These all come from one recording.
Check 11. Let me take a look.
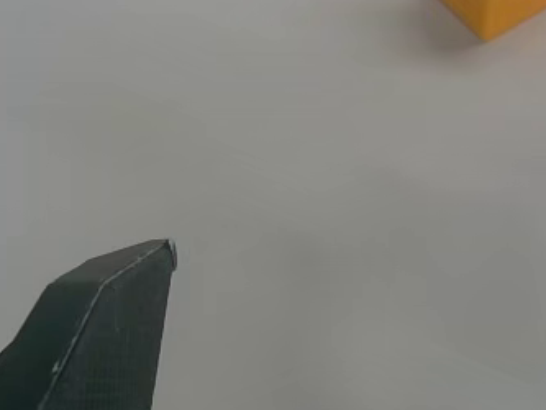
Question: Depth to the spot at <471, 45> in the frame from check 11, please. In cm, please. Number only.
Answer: 17.7

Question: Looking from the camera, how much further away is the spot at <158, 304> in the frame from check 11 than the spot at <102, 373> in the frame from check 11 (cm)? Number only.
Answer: 2.3

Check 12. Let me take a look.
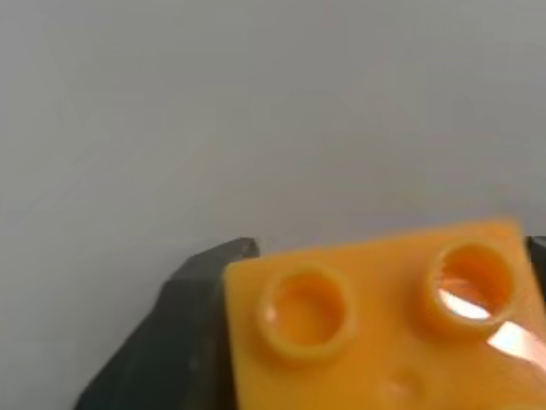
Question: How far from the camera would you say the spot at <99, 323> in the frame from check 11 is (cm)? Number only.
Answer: 7.1

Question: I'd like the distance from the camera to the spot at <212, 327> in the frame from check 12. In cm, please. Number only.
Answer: 7.5

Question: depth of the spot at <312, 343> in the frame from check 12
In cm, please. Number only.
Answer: 7.1

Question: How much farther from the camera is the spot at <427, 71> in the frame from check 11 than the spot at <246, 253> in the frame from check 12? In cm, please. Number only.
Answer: 8.3

